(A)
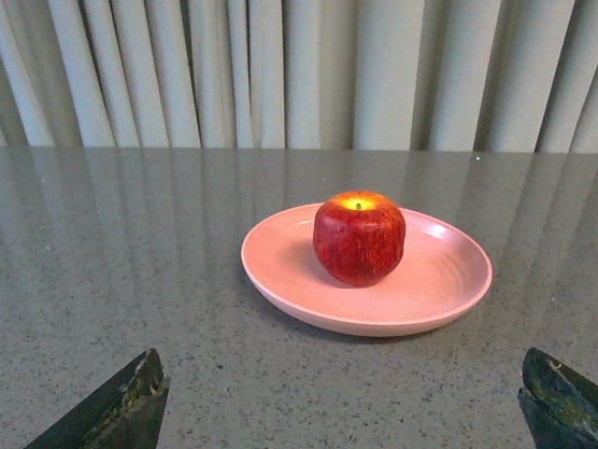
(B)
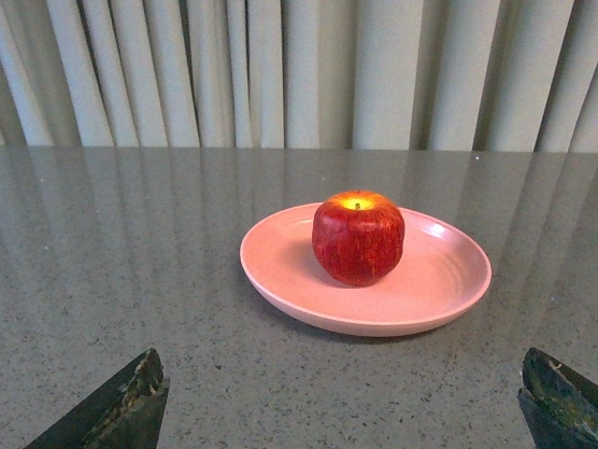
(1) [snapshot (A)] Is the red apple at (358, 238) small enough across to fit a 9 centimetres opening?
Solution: Yes
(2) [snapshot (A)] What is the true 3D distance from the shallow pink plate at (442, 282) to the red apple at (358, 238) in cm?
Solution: Looks like 9.1 centimetres.
